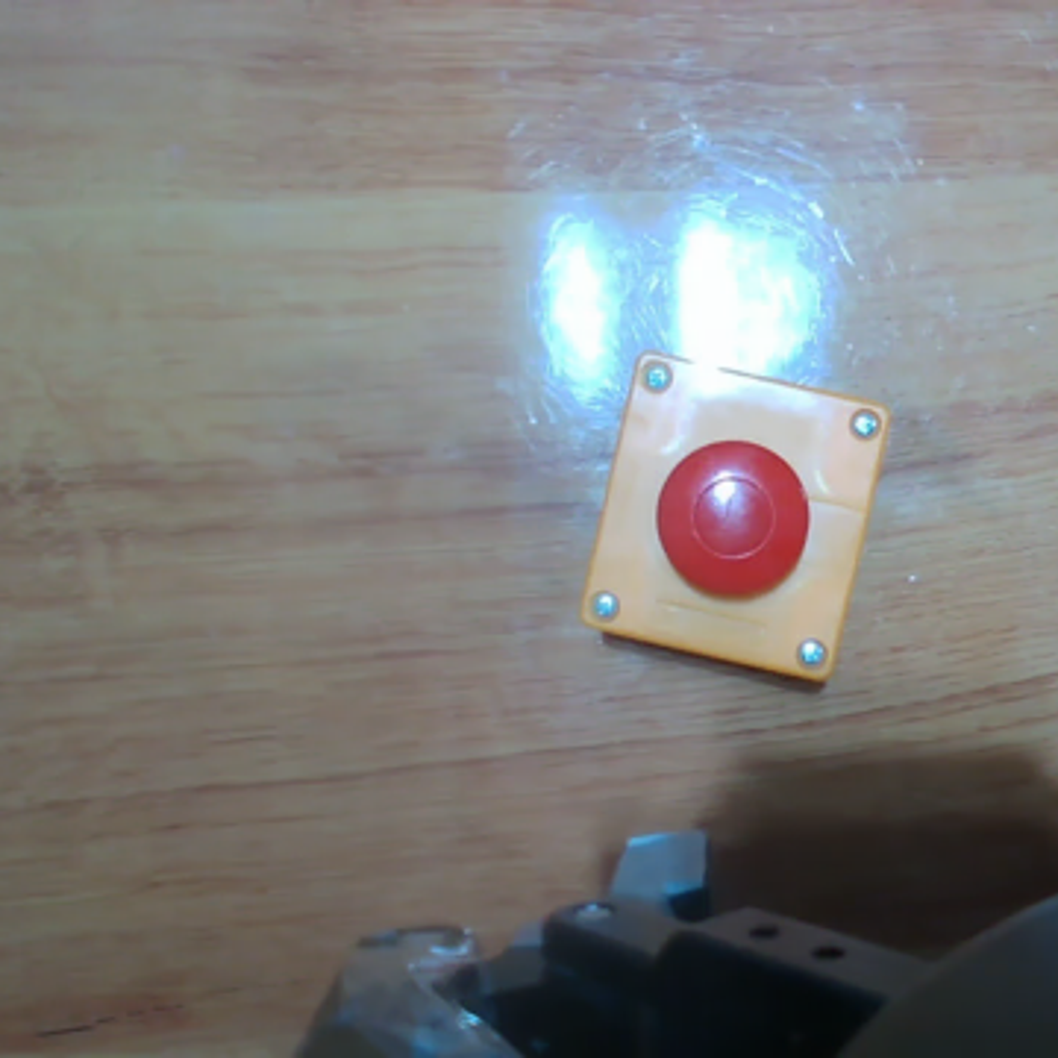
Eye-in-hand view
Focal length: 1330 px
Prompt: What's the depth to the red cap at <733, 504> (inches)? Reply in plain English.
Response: Seen from the camera, the red cap at <733, 504> lies at a depth of 13.3 in.

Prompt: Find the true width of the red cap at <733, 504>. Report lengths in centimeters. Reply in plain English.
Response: For the red cap at <733, 504>, the width is 3.8 cm.

